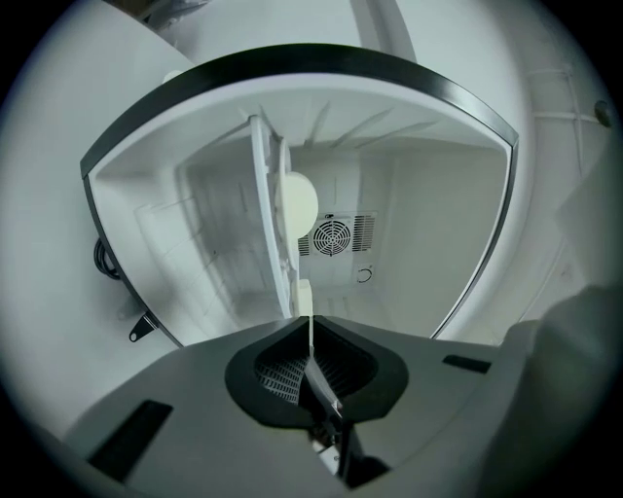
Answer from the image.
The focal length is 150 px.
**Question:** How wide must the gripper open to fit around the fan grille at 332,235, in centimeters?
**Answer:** 8.0 centimeters

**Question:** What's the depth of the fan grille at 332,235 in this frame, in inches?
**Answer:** 12.0 inches

